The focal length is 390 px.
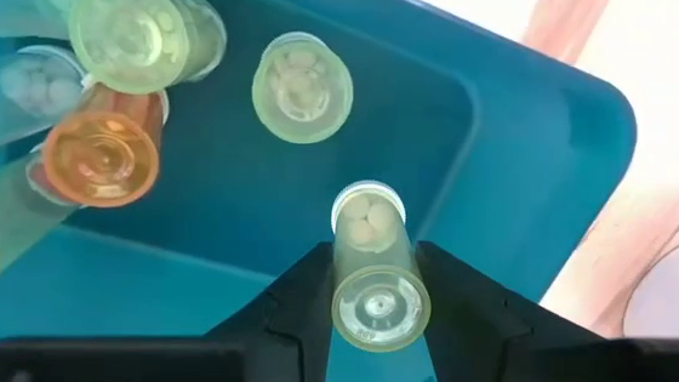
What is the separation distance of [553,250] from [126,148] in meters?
0.114

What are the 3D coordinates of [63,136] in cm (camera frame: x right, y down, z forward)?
(-5.8, -1.1, 8.2)

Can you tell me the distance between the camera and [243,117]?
0.489ft

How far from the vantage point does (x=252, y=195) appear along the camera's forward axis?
162 mm

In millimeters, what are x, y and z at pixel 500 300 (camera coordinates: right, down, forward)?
(29, 20, 72)

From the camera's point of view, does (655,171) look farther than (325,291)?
Yes

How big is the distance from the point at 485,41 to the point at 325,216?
0.100 metres

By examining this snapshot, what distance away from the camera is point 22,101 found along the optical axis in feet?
0.346

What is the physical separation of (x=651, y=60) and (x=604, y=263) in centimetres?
9.9

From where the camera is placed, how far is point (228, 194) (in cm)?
16.0

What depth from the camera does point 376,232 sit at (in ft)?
0.331

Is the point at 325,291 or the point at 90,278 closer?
the point at 325,291

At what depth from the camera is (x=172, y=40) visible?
8.1 centimetres

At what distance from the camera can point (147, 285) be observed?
155 millimetres

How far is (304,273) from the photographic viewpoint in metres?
0.084

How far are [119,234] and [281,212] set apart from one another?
6.7 cm

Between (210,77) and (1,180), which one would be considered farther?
(210,77)
